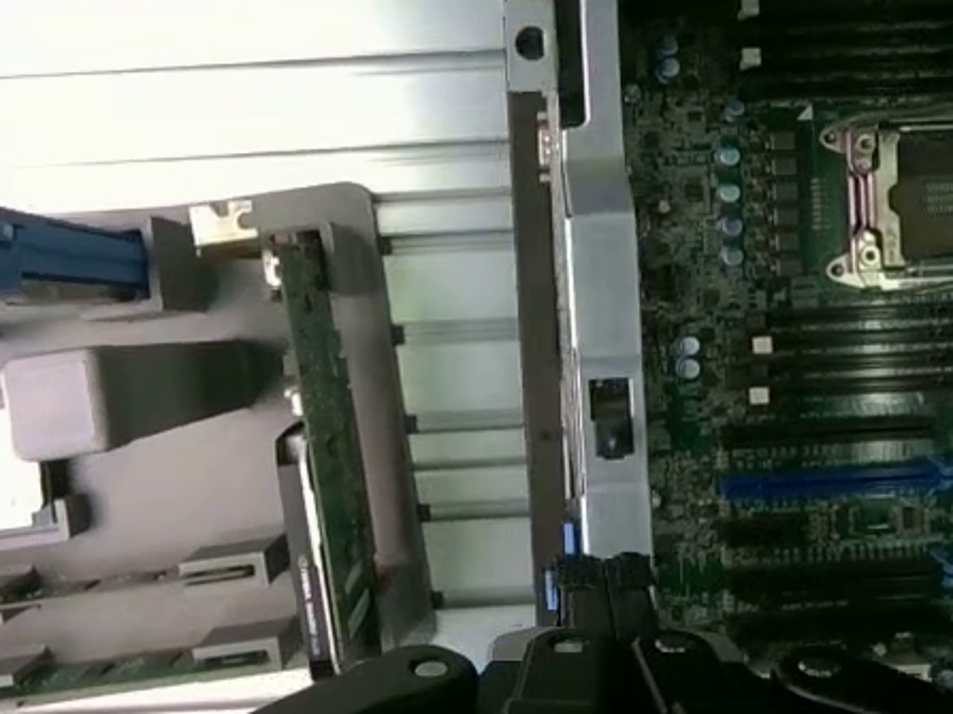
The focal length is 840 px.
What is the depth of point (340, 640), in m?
0.293
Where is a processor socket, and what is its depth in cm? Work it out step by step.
Pixel: (947, 186)
Edge pixels: (936, 114), (947, 286)
Apparent span = √((947 − 936)² + (286 − 114)²) = 172 px
Physical span ≈ 7.3 cm
Distance from the camera = focal length × physical span / apparent span = 840 × 7.3 / 172 = 35.7 cm
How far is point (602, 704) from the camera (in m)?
0.092
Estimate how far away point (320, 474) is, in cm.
29.3
